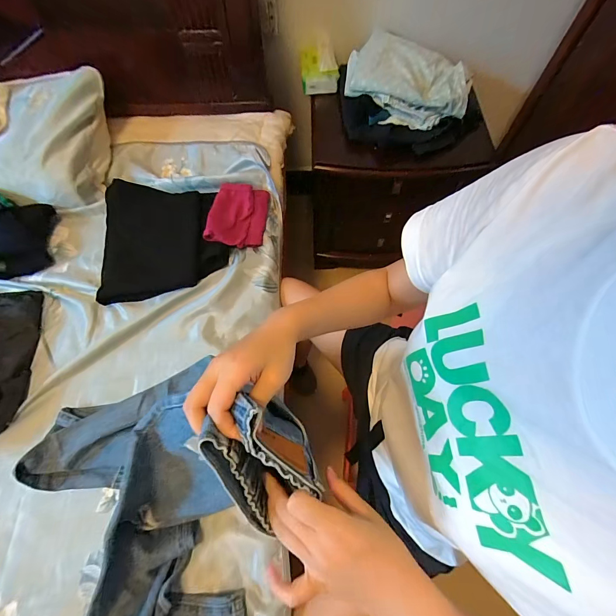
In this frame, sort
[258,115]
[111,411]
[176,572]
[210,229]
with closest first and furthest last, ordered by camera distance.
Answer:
1. [176,572]
2. [111,411]
3. [210,229]
4. [258,115]

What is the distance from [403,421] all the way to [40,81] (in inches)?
44.32

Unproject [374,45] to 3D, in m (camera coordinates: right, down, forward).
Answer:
(0.168, -0.666, 0.828)

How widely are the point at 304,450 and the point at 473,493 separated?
5.84 inches

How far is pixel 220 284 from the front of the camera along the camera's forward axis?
709 mm

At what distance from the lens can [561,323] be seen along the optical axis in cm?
20.6

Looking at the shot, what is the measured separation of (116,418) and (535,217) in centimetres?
64.3

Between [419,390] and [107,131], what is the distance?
98.6 cm

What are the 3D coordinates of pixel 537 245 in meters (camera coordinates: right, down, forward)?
(0.161, -0.044, 0.230)

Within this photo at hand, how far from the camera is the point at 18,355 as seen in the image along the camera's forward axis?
0.660 metres

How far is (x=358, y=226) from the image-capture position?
1139 mm

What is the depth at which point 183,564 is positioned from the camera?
1.700 ft

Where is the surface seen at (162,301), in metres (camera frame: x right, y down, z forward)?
(-0.308, -0.013, 0.692)

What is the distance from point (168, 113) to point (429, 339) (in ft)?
3.275

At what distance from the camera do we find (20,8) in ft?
2.371

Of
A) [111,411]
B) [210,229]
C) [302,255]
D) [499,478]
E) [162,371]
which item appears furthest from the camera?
[302,255]

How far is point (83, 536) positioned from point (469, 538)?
2.013 ft

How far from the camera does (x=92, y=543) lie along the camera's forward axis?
0.541 meters

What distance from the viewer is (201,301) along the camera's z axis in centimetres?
69.4

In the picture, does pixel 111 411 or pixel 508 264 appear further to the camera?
pixel 111 411

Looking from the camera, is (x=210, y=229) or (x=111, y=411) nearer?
(x=111, y=411)

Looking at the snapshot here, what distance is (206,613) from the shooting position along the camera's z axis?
0.484m

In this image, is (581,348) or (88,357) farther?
(88,357)
